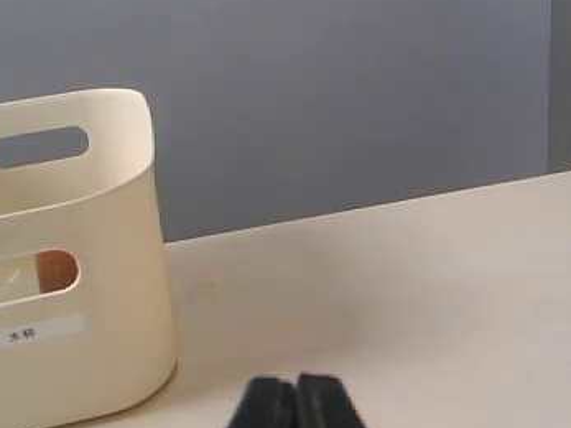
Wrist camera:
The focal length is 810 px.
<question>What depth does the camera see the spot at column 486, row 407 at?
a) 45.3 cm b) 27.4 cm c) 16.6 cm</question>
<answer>a) 45.3 cm</answer>
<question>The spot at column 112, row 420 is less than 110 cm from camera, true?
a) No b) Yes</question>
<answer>b) Yes</answer>
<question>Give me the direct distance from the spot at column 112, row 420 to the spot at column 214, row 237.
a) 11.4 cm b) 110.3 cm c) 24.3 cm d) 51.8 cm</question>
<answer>c) 24.3 cm</answer>
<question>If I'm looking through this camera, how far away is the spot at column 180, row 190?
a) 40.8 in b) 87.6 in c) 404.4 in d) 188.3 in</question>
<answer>a) 40.8 in</answer>
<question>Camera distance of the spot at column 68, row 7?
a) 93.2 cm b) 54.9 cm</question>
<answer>a) 93.2 cm</answer>
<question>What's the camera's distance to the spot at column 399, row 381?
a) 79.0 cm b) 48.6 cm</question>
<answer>b) 48.6 cm</answer>
